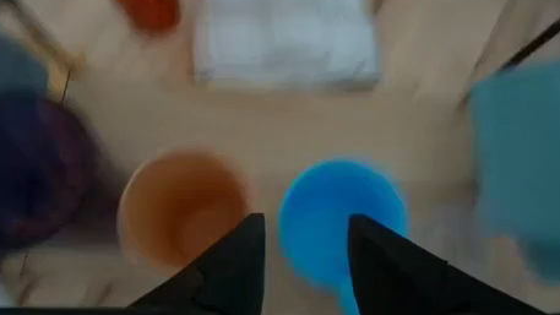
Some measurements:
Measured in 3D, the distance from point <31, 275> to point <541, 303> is 18.8 in.
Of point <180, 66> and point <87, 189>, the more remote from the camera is point <180, 66>.
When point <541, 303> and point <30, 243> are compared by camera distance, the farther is point <541, 303>.
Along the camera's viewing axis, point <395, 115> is 15.6 in out.
